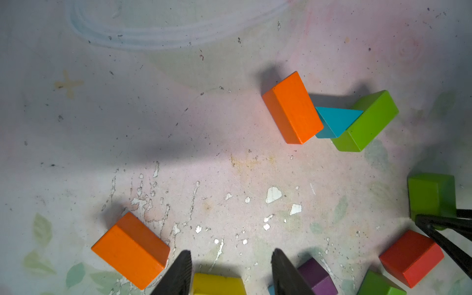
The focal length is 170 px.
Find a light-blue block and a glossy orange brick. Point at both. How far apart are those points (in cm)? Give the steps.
Light-blue block: at (338, 119), depth: about 16.8 cm
Glossy orange brick: at (130, 247), depth: about 14.9 cm
Gap in the image plane: about 22.9 cm
Depth gap = 16.8 - 14.9 = 1.9 cm
Distance = sqrt(gap in the image plane^2 + depth gap^2) = sqrt(22.9^2 + 1.9^2) = 23.0 cm
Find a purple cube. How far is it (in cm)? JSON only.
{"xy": [315, 275], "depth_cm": 19.2}
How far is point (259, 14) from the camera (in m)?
0.173
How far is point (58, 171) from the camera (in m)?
0.158
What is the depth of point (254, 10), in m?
0.172
